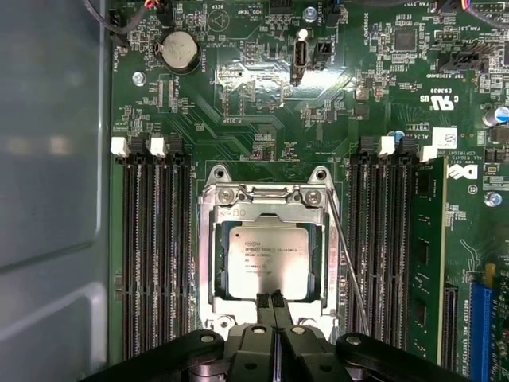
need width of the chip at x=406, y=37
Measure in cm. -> 1.1
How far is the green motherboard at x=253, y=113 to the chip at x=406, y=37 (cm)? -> 9.2
